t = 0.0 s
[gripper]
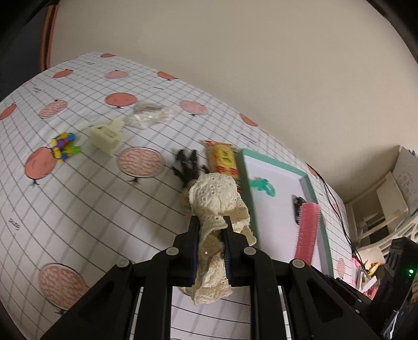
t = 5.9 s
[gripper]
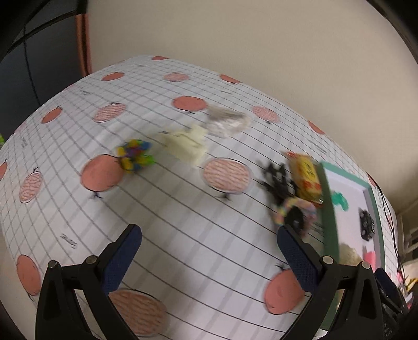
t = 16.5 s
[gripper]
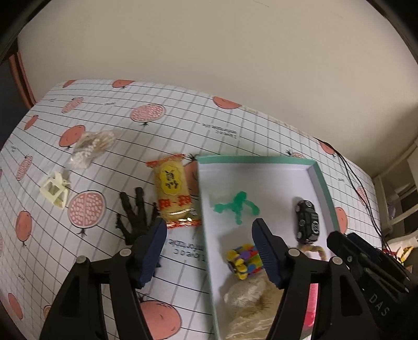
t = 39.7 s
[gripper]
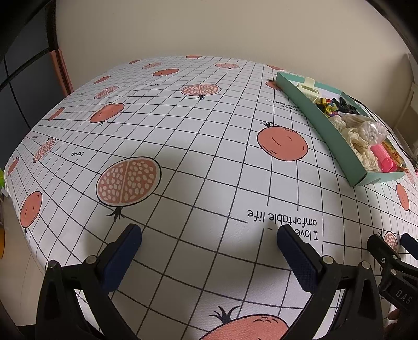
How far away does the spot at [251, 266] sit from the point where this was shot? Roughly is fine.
99 mm.

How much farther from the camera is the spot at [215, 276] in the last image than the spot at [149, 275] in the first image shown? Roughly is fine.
38 mm.

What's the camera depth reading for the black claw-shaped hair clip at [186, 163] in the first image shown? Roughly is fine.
238 mm.

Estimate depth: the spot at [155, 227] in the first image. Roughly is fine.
187 mm.

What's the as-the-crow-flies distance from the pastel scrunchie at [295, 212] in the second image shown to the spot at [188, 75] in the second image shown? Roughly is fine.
423 mm.

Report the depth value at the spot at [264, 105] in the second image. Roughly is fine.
361 mm.

